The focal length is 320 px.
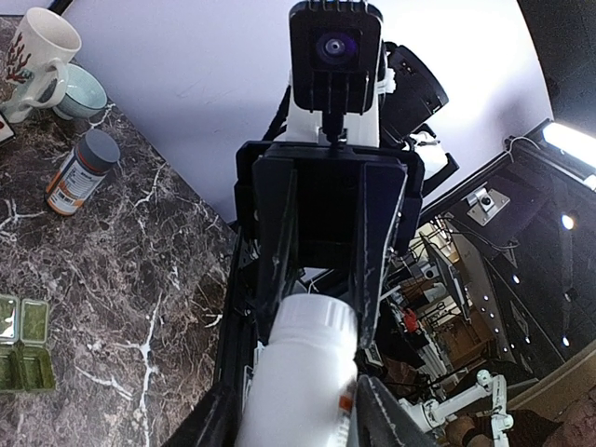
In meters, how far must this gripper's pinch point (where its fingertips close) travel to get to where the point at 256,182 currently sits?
0.088

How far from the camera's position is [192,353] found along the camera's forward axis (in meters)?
0.400

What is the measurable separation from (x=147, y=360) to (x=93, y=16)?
737 millimetres

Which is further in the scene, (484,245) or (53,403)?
(484,245)

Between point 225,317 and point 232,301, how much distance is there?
4.3cm

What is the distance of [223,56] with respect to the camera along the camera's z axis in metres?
0.615

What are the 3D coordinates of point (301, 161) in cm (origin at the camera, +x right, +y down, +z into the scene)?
(0.5, -3.0, 14.8)

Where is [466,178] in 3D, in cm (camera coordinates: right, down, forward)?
(47.6, -12.6, 77.1)

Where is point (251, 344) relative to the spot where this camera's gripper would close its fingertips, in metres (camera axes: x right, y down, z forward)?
(-0.069, 0.155, 0.440)

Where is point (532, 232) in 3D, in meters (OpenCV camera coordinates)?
(3.266, 0.100, 3.464)

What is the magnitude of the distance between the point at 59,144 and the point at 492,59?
929mm

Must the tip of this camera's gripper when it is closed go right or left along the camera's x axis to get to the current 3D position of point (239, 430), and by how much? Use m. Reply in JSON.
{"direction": "left", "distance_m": 0.017}

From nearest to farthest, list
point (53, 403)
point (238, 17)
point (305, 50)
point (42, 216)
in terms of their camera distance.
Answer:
point (305, 50) < point (53, 403) < point (42, 216) < point (238, 17)

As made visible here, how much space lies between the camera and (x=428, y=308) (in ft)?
15.526

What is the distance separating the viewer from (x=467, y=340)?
461.1 cm

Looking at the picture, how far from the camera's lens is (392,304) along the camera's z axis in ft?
12.321

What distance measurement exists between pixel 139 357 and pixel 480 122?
2.857 feet

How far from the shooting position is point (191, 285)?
0.491 m

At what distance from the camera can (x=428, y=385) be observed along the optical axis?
346.4cm

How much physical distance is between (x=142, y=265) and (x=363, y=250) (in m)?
0.387

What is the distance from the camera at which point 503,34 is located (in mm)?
581

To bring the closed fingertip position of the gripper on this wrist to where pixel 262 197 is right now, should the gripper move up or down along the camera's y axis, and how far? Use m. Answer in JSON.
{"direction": "up", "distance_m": 0.065}

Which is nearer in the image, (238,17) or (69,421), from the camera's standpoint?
(69,421)

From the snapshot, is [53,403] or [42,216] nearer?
[53,403]

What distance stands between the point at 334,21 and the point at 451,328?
5.757 m

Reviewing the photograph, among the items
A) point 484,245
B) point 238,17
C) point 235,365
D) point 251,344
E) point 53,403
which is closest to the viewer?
point 53,403

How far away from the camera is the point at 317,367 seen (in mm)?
79
